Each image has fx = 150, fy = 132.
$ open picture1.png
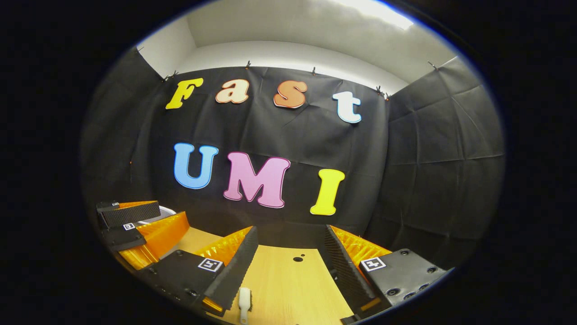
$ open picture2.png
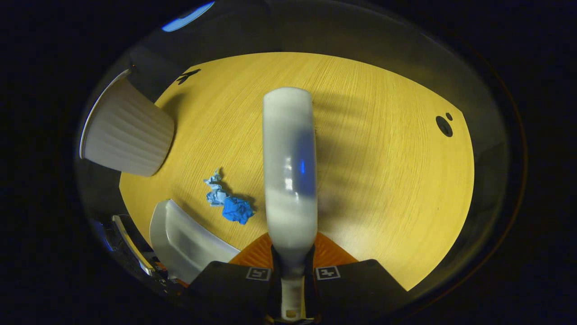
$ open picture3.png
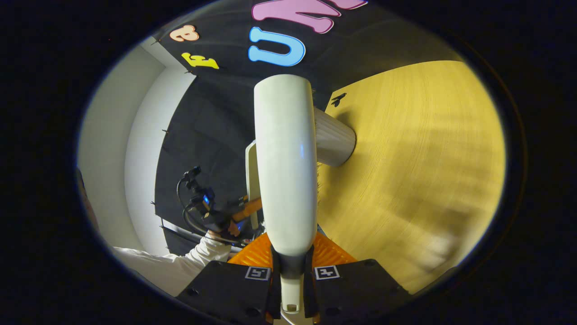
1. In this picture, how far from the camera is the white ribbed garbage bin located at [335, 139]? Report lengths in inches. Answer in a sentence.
The image puts the white ribbed garbage bin located at [335, 139] at a depth of 18.8 in.
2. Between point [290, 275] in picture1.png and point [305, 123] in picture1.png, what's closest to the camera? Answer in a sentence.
Of point [290, 275] in picture1.png and point [305, 123] in picture1.png, the lower depth value goes to point [290, 275] in picture1.png.
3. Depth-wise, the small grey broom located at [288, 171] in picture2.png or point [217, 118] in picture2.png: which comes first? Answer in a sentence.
Of the small grey broom located at [288, 171] in picture2.png and point [217, 118] in picture2.png, the camera is closer to the small grey broom located at [288, 171] in picture2.png.
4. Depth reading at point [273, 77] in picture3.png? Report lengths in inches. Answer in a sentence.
The scene depth at point [273, 77] in picture3.png is 3.0 in.
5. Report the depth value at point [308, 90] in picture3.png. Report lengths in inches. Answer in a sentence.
The estimated depth of point [308, 90] in picture3.png from the camera is 3.2 in.
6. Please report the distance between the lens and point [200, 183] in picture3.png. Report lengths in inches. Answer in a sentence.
The distance between the camera and point [200, 183] in picture3.png comes out to 53.4 in.
